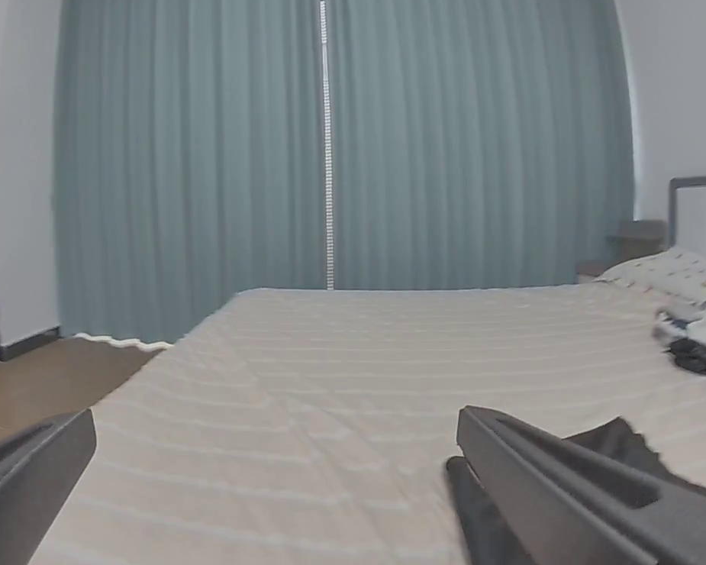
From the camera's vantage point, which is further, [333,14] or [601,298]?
[333,14]

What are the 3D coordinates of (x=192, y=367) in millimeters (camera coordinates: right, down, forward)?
(-338, 192, 808)

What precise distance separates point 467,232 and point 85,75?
91.04 inches

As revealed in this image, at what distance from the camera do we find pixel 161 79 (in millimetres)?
1775

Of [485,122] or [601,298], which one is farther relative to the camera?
[485,122]

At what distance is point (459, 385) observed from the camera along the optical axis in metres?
0.795

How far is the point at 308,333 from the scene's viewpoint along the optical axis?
3.682 ft

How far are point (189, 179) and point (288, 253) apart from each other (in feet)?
2.127

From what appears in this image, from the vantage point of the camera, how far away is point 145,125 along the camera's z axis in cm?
182.1

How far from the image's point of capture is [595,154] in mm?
1941

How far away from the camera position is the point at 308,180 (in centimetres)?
191.2

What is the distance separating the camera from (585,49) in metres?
1.814

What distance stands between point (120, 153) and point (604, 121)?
2.662 m

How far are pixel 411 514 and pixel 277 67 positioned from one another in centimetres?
196.4

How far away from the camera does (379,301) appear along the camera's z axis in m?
1.496

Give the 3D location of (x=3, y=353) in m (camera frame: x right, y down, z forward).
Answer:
(-1.747, 0.438, 1.541)

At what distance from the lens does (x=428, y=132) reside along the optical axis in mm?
1892

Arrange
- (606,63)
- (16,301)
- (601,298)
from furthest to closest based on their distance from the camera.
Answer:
(606,63) → (16,301) → (601,298)

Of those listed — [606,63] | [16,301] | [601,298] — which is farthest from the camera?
[606,63]

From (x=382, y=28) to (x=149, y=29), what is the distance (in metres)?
1.298

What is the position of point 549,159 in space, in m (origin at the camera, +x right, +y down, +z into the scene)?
(1.036, -0.601, 1.933)

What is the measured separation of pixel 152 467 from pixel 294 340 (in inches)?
23.51

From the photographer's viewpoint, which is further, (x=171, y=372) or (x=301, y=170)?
(x=301, y=170)
